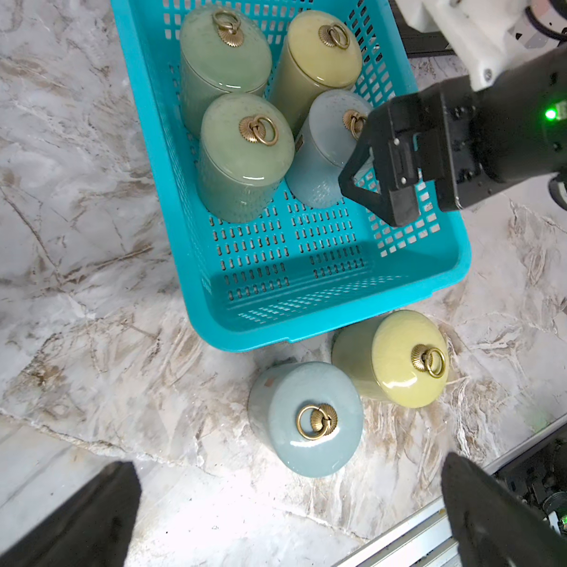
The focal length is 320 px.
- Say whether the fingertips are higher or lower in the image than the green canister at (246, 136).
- Lower
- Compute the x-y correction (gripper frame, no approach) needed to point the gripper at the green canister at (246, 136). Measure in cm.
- Left: 3.5 centimeters and up: 7.8 centimeters
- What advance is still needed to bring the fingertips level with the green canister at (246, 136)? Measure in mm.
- 217 millimeters
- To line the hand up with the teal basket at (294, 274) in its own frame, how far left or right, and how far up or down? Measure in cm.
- Right: 0.3 centimeters and down: 5.2 centimeters
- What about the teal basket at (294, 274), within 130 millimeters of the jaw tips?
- No
